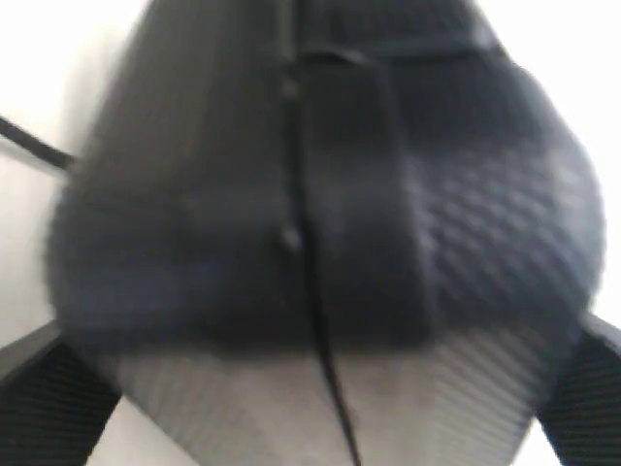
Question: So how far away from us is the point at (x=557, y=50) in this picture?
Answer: 397 millimetres

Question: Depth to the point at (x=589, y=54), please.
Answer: 381 millimetres

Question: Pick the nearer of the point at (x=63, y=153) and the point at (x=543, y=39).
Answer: the point at (x=63, y=153)

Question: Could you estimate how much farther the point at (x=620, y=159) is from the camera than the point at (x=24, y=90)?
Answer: 146 millimetres

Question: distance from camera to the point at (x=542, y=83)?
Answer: 401 millimetres

